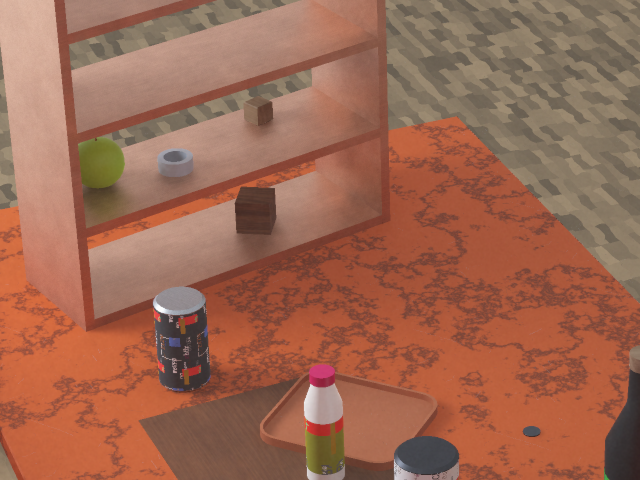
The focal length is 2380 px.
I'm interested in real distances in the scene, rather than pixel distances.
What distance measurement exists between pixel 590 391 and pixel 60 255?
0.72 metres

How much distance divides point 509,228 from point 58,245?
650mm

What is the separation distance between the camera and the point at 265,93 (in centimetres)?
546.5

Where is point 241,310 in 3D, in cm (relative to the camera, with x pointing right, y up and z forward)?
(-10.5, -9.5, 319.9)

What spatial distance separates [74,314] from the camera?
3180 mm

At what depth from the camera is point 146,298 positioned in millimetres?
3207

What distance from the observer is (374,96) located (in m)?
3.30

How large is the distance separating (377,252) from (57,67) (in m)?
0.58

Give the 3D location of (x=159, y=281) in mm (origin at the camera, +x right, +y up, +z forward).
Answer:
(-218, -56, 3245)

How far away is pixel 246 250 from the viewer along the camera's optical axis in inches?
130.33

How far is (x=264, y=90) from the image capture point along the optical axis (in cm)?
547.8

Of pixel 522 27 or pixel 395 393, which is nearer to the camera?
pixel 395 393

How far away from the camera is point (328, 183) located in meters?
3.47

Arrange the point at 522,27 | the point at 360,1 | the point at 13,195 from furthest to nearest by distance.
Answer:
the point at 522,27, the point at 13,195, the point at 360,1

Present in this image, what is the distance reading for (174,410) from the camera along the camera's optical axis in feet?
9.82

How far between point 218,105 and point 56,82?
2.43 meters

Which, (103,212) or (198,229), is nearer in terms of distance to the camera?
(103,212)
